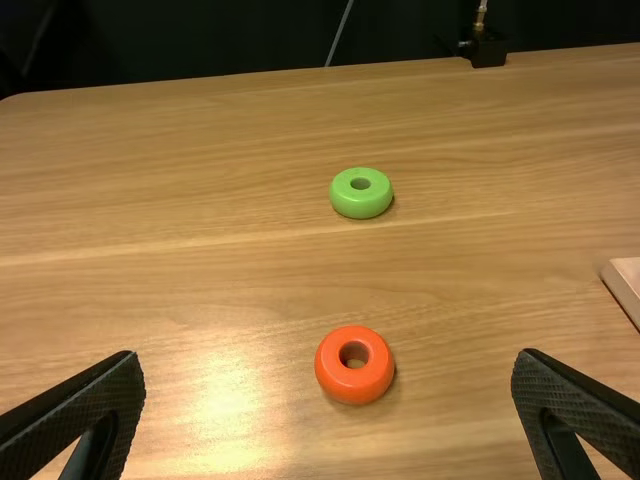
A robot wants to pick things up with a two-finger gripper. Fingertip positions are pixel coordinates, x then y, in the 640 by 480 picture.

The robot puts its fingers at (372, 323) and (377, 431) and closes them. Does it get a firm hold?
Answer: Yes

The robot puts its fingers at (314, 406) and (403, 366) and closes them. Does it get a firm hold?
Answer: Yes

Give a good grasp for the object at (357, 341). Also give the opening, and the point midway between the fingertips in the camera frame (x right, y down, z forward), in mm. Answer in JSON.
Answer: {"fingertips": [[296, 369], [411, 373]], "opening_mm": 64, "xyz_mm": [17, 75, 218]}

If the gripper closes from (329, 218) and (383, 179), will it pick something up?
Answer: Yes

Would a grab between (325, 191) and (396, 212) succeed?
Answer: Yes

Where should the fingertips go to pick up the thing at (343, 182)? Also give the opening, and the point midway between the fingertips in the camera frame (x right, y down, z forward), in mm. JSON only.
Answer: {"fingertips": [[317, 198], [404, 199]], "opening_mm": 73, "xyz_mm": [32, -33, 331]}

